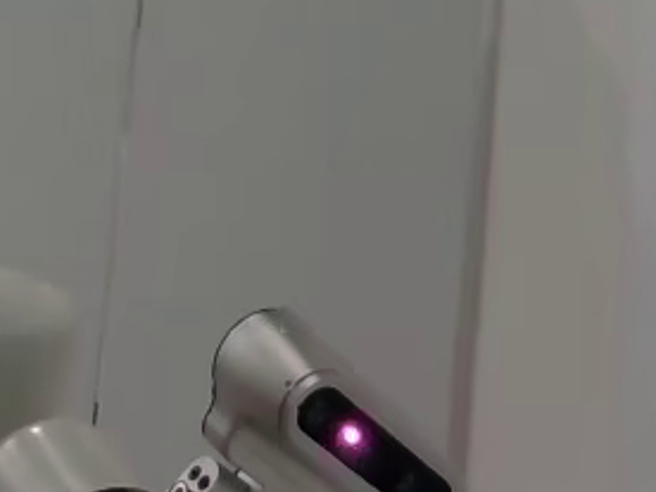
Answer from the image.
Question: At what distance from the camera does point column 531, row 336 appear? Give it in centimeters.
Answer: 127.2 centimeters

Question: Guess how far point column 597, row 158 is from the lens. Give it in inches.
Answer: 45.7 inches

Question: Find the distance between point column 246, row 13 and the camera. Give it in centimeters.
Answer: 154.6 centimeters

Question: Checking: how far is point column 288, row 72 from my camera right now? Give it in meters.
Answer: 1.533 meters

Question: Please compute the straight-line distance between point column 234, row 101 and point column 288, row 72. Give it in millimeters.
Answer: 66 millimeters

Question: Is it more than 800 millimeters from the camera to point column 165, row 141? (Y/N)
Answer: Y

